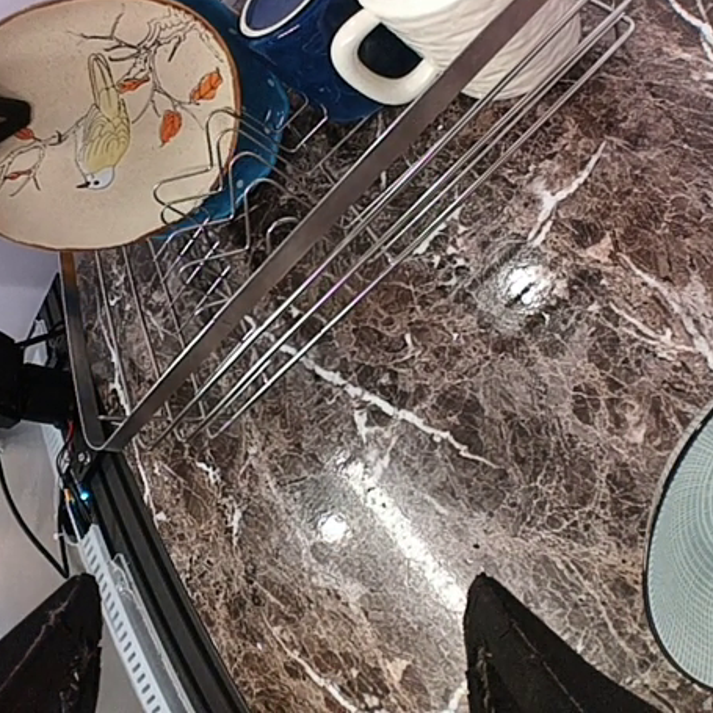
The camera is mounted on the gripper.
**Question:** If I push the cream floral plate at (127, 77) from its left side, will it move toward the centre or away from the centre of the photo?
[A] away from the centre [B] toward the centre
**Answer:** [B] toward the centre

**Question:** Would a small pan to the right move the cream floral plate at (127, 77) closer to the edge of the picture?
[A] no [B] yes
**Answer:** [B] yes

